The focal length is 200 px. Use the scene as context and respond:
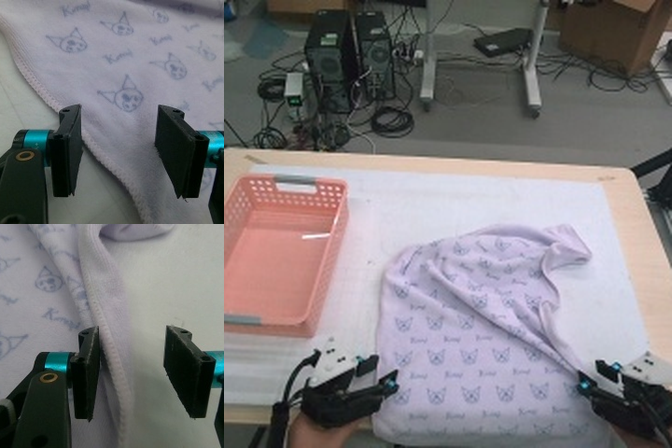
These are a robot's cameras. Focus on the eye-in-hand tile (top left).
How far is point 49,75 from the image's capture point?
0.369 ft

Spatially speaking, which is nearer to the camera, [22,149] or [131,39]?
[22,149]

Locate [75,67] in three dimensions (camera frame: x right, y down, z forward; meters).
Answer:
(-0.023, -0.028, 0.126)

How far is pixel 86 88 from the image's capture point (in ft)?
0.379

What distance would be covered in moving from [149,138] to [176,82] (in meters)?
0.070

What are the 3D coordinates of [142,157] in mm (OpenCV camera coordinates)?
(14, 21, 96)

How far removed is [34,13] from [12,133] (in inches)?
4.01

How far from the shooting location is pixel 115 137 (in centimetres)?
9.9

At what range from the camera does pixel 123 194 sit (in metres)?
0.092

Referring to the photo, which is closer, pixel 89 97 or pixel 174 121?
pixel 174 121

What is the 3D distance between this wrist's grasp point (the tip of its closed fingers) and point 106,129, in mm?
15

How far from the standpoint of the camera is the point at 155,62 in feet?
0.540

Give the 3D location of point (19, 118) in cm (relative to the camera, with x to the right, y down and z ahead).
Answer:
(-5.1, 0.4, 10.7)

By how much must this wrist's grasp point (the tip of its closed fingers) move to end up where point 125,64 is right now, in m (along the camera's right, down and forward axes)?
(0.006, -0.041, 0.034)

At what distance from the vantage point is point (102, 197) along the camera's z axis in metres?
0.095

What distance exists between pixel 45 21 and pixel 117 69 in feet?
0.221

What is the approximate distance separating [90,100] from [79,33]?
0.233 feet

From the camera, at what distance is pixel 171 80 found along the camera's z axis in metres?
0.155

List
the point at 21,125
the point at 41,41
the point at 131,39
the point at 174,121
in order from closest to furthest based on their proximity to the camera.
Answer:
the point at 174,121
the point at 21,125
the point at 41,41
the point at 131,39

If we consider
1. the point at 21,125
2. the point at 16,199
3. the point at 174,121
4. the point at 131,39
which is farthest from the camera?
the point at 131,39

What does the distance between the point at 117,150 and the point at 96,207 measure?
1.08 inches

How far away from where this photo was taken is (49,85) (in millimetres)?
107

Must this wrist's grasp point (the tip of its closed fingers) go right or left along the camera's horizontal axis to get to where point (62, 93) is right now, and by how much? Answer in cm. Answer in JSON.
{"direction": "left", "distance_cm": 2.9}

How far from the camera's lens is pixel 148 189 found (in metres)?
0.088

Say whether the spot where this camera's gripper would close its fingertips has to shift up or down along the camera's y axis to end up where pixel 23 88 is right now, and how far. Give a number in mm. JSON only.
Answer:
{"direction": "up", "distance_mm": 21}

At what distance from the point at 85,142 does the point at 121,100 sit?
0.125 ft
